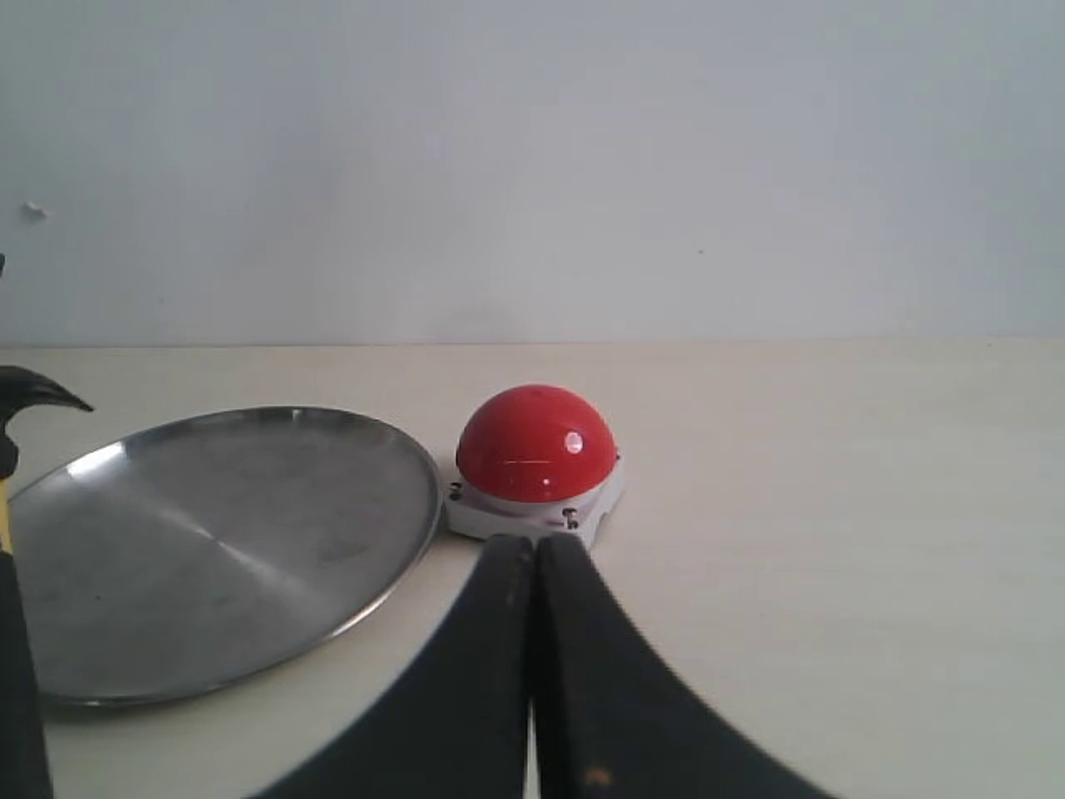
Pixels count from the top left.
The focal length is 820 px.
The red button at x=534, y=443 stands 7.6 cm high.
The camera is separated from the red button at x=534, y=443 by 45.1 cm.
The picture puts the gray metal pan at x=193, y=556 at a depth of 47.2 cm.
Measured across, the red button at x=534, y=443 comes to 8.9 cm.
